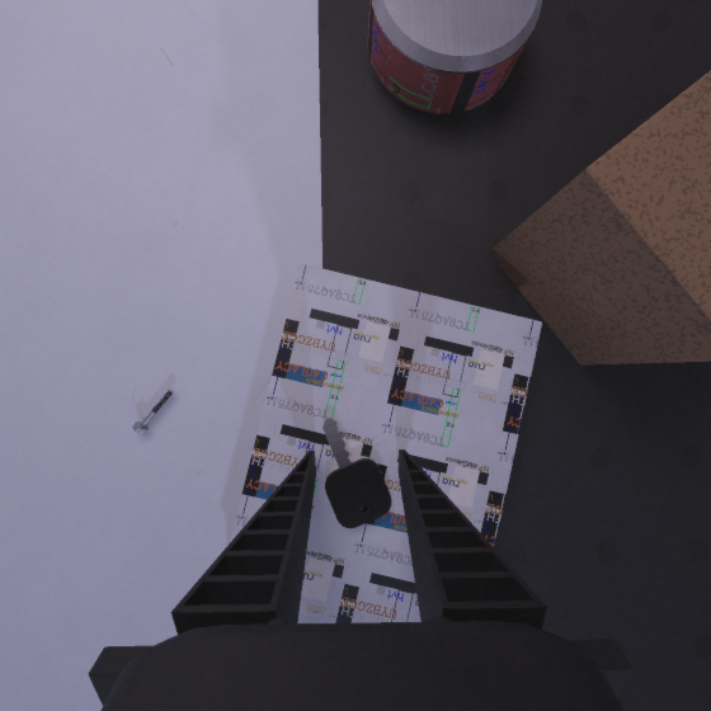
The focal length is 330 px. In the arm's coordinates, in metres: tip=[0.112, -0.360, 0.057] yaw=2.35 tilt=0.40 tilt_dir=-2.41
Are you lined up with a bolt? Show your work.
Bolt: at (142, 424)
Going straight down, the gripper lands at: (356, 459)
Offset right in the image ≈ -0.113 m
Offset up in the image ≈ 0.015 m
Image right, in the arm's axes = (cos(yaw), sin(yaw)) = (cos(2.35), sin(2.35)) = (-0.703, 0.711)
Image up, in the arm's axes = (-sin(yaw), cos(yaw)) = (-0.711, -0.703)
Move = offset right × image right + offset up × image up = -0.113 × (-0.703, 0.711) + 0.015 × (-0.711, -0.703) = (0.069, -0.091) m
Target = tip + move = (0.112, -0.360) + (0.069, -0.091) = (0.181, -0.451) m
Length of the move = √(0.069² + (-0.091)²) = 0.114 m
Lined up (within 0.02 m)? 0.114 ≥ 0.02, so no
